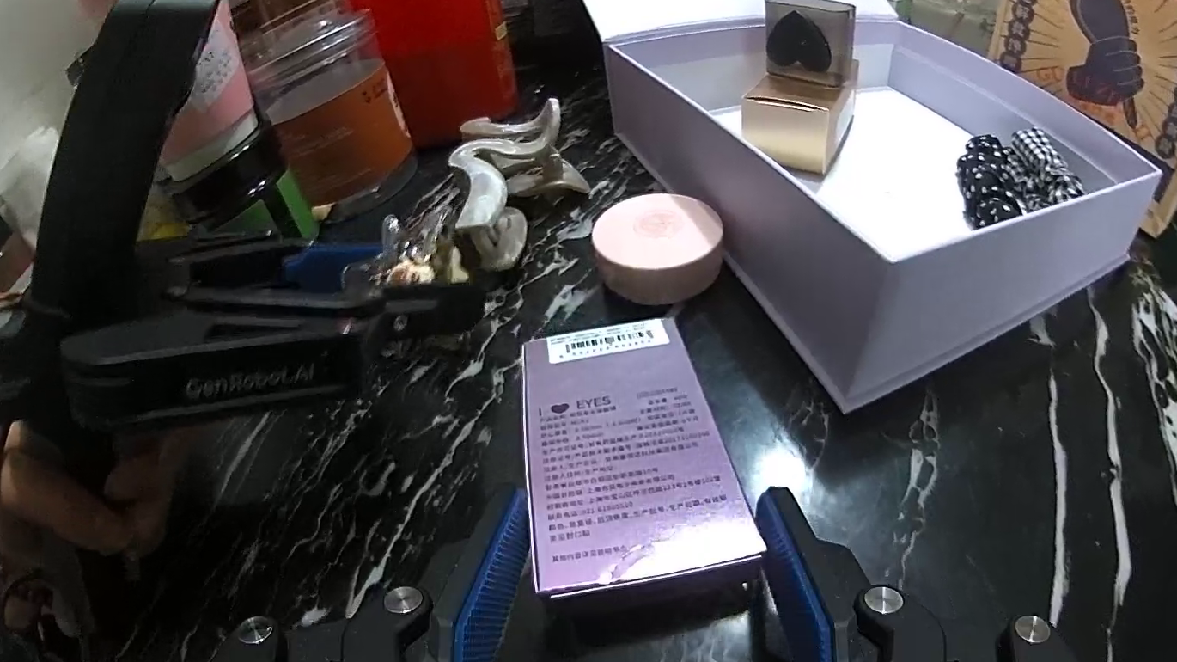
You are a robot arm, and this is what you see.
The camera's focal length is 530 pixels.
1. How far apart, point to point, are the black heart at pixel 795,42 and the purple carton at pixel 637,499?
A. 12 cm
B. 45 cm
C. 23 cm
C. 23 cm
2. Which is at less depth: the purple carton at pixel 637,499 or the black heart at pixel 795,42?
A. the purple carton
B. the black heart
A. the purple carton
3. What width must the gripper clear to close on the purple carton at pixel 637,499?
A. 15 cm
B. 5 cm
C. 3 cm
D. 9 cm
B. 5 cm
